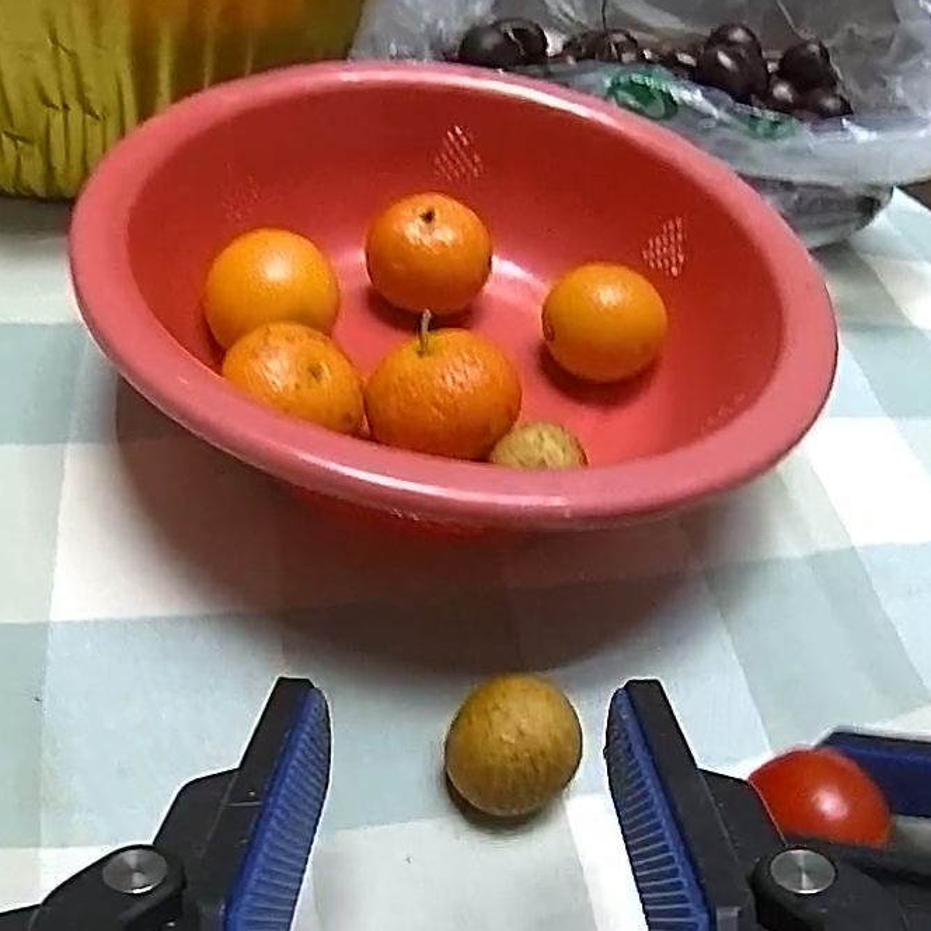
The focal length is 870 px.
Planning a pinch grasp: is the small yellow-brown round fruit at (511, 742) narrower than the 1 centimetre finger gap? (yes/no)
No.
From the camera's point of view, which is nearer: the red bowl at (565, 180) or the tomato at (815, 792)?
The tomato.
